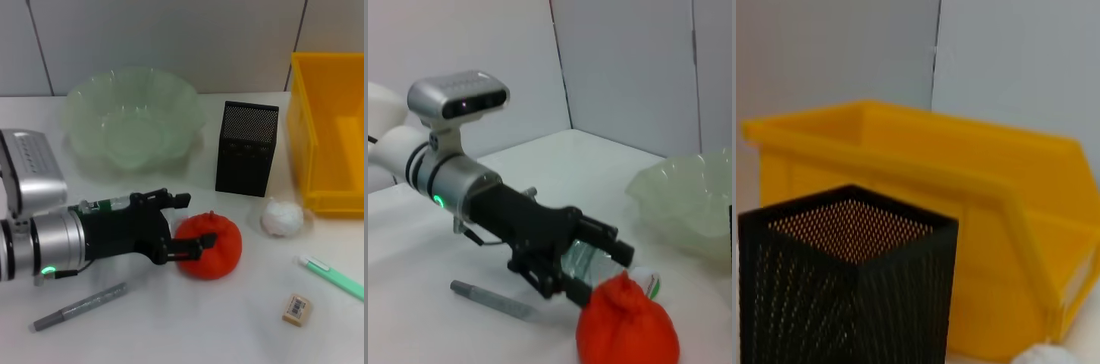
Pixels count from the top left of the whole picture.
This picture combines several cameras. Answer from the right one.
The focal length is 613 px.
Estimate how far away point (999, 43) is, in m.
0.749
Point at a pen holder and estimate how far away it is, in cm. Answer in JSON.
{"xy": [848, 320], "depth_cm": 27.0}
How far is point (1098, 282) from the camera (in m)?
0.571
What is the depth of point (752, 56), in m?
0.492
